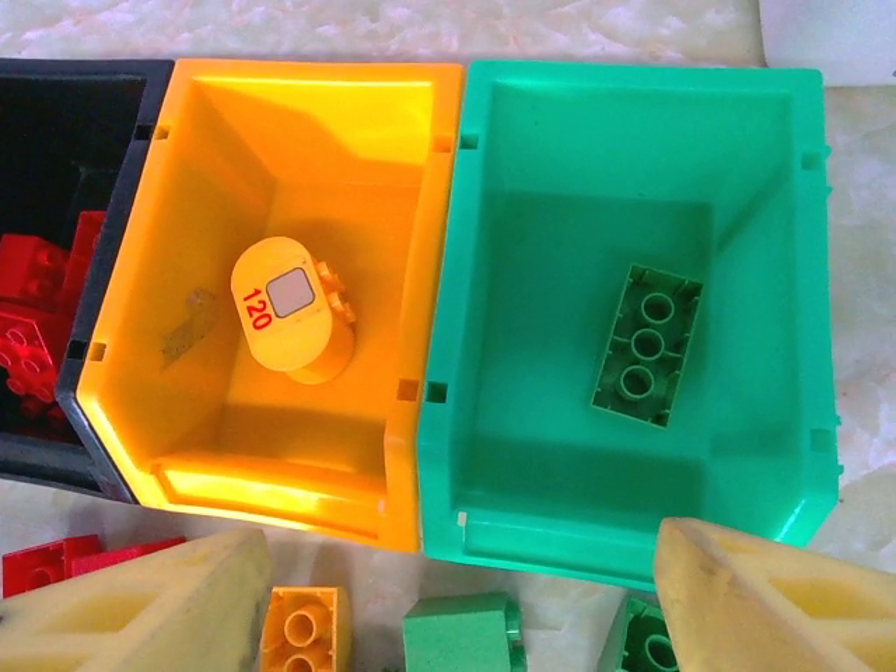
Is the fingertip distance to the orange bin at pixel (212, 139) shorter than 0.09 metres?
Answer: No
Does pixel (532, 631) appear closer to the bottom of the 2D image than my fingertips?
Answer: Yes
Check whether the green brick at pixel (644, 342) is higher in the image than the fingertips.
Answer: Yes
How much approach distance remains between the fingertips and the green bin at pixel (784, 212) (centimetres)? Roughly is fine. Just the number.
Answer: 11
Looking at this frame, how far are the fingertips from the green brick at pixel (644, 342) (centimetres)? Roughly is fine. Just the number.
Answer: 16
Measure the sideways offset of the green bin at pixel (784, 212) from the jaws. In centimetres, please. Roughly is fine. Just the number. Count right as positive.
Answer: 11
